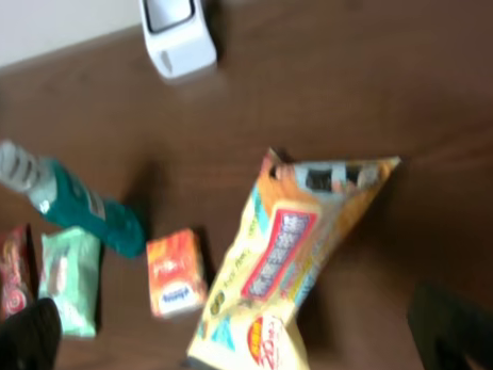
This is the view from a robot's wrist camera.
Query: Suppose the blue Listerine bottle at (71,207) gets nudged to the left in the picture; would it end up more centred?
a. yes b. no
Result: b. no
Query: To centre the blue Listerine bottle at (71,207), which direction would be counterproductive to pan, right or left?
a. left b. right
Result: b. right
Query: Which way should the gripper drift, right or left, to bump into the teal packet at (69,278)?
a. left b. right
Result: a. left
